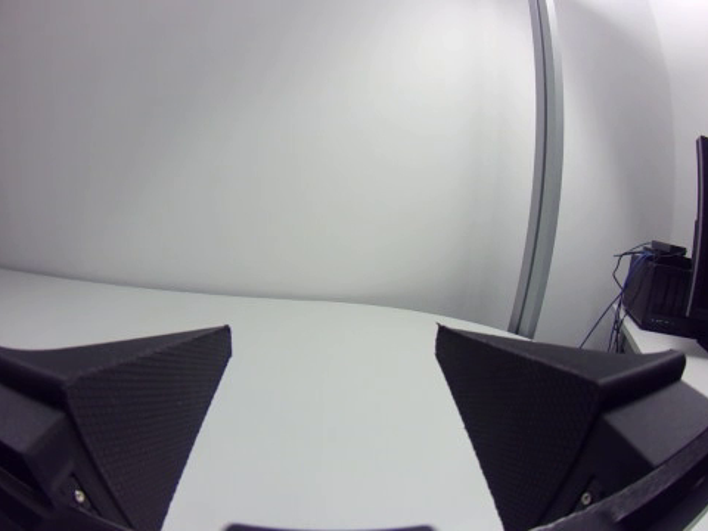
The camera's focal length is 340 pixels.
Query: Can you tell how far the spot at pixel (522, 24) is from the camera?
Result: 756 millimeters
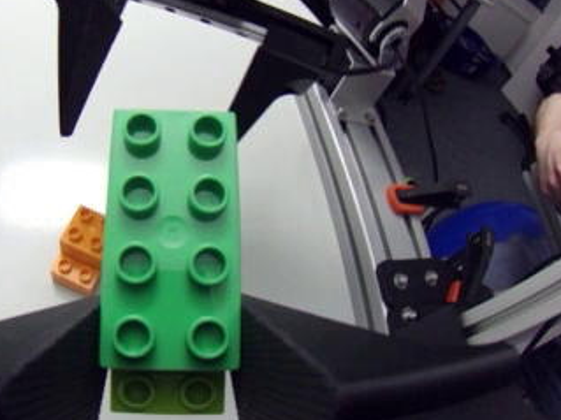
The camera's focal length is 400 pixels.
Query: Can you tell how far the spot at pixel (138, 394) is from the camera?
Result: 91 millimeters
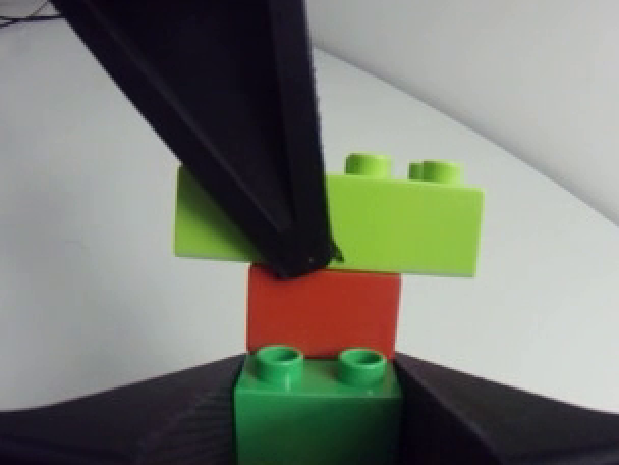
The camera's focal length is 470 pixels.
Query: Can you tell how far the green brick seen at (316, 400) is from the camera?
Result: 83 millimeters
